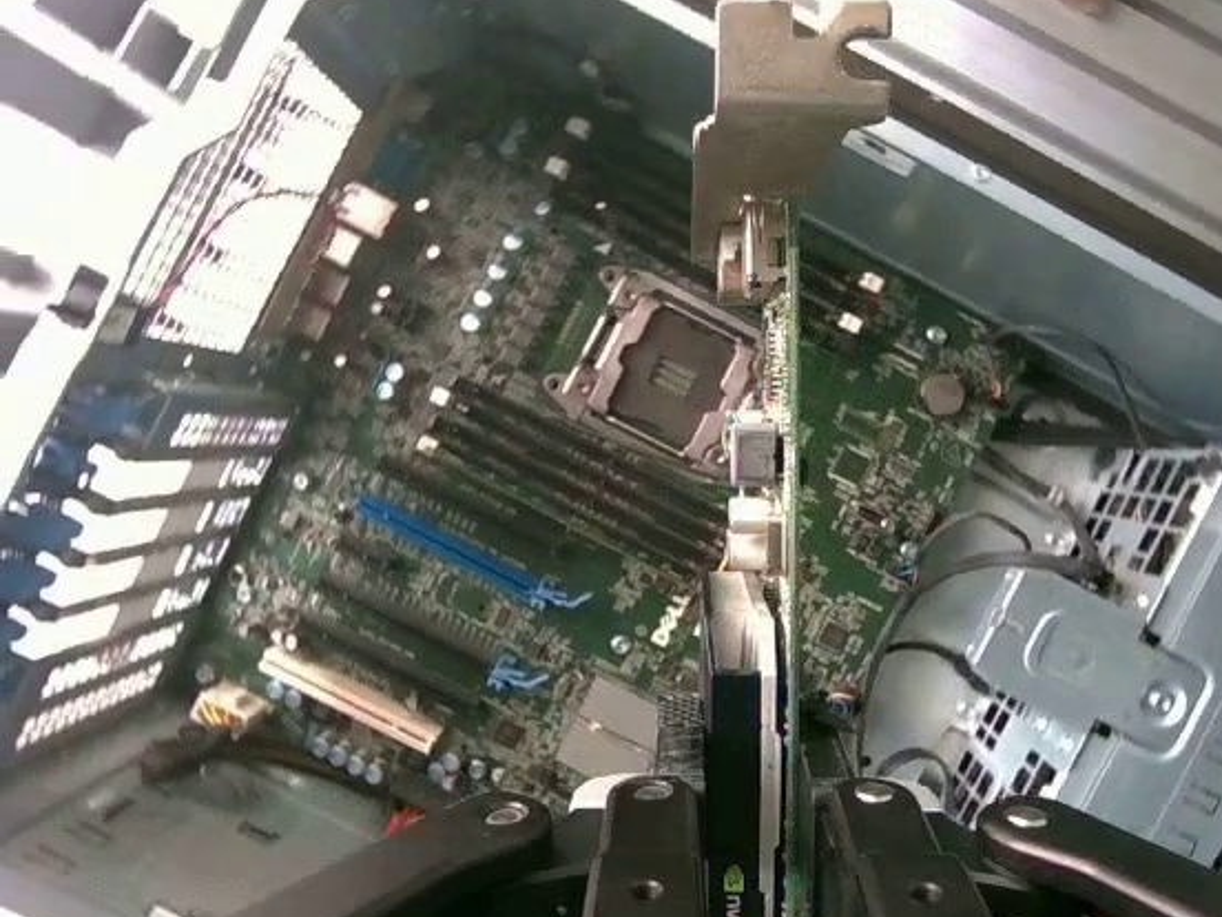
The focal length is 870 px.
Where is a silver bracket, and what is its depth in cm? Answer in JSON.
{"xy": [789, 105], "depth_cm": 11.8}
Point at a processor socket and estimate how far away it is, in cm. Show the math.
Location: (660, 373)
Endpoints: (590, 337), (745, 400)
Span in the image = sqrt((745 - 590)^2 + (400 - 337)^2) = 167 px
Real span: about 7.6 cm
Distance from the camera = focal length * real span / span in the image = 870 * 7.6 / 167 = 39.6 cm
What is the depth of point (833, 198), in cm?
35.7
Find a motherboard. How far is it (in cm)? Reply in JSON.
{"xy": [454, 610], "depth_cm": 40.2}
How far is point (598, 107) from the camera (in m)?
0.39
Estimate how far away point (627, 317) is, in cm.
39.8
